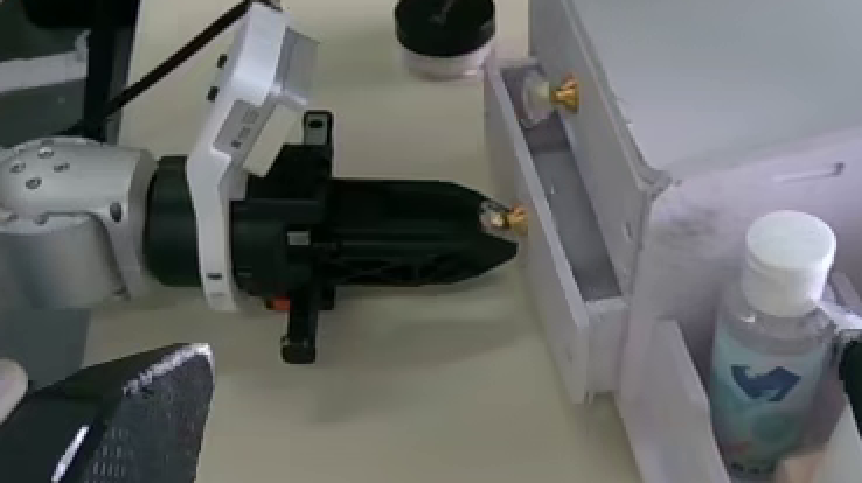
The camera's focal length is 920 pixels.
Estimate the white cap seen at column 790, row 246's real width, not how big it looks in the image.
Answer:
2.1 centimetres.
